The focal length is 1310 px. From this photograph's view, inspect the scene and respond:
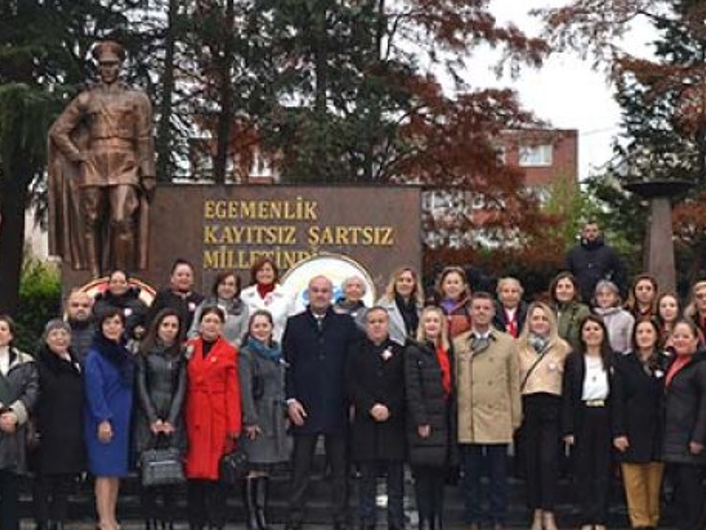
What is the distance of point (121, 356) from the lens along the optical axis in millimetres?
10257

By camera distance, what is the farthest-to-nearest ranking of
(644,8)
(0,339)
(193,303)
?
(644,8), (193,303), (0,339)

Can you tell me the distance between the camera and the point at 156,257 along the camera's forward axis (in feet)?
50.6

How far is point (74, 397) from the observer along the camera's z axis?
1006cm

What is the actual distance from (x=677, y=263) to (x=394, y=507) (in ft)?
69.8

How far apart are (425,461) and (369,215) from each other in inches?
220

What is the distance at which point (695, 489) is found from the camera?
9.97 meters

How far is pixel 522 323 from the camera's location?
37.2 ft

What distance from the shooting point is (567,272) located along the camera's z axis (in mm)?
12339

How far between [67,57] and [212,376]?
17632 mm

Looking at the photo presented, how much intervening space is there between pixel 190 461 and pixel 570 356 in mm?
3113

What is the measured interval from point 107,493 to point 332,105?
17.0 m

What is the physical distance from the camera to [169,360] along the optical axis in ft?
34.2

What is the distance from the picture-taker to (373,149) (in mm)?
25969

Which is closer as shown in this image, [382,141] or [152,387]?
[152,387]

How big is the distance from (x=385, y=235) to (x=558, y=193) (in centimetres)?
4094

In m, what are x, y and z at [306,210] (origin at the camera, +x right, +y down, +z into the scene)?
(-0.54, -0.63, 15.33)

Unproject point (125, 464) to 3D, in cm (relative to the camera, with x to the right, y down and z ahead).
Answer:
(-178, 156, 1020)

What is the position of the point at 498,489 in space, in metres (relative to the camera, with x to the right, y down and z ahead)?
(1.16, 1.78, 10.37)

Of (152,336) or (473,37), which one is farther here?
(473,37)

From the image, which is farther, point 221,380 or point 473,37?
point 473,37

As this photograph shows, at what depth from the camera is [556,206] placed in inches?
2039

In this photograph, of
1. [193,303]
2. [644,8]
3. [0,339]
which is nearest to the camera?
[0,339]
